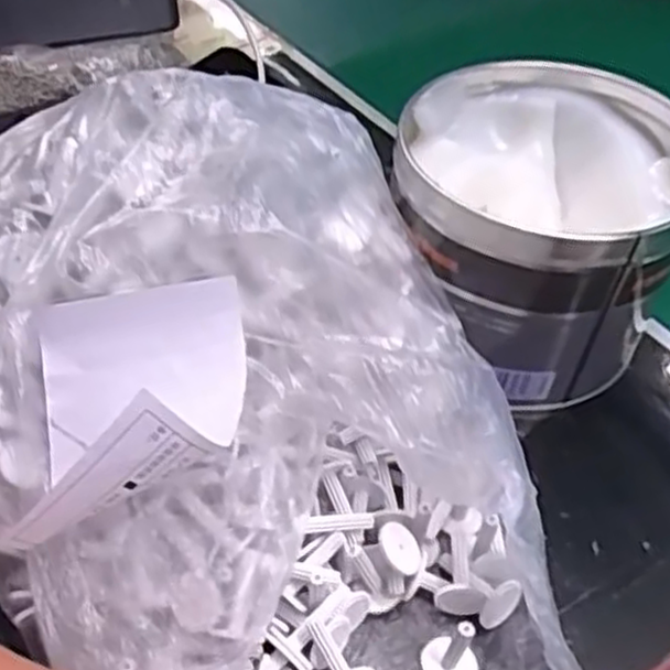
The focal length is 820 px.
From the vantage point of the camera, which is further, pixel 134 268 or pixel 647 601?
pixel 647 601

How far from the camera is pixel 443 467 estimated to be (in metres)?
0.286

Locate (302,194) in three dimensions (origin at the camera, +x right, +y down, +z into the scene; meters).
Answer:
(-0.014, -0.054, 0.328)

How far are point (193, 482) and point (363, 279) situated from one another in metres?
0.097

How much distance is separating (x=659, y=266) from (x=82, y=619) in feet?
0.837

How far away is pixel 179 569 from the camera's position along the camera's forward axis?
27.6 centimetres

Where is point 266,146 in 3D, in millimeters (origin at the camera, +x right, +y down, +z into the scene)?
(-27, -70, 316)

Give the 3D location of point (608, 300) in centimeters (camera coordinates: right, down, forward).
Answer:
(10.9, -1.3, 34.6)

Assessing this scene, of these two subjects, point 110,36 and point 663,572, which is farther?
point 110,36

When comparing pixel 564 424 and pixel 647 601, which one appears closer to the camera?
pixel 647 601

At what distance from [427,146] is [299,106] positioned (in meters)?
0.069

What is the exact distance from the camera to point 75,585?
10.62 inches

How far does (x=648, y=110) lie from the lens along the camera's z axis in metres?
0.399

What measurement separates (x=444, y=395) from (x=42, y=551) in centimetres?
14.8

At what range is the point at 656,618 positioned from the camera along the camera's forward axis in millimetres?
321

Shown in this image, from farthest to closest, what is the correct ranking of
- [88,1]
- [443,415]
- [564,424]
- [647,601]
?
[88,1] → [564,424] → [647,601] → [443,415]

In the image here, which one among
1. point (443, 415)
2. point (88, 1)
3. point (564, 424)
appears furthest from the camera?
point (88, 1)

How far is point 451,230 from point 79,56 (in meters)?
0.254

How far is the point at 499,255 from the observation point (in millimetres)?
338

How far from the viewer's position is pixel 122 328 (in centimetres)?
28.8

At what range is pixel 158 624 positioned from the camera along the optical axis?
272mm

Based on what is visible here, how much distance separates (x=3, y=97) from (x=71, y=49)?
4.8 cm

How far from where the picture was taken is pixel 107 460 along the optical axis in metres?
0.242
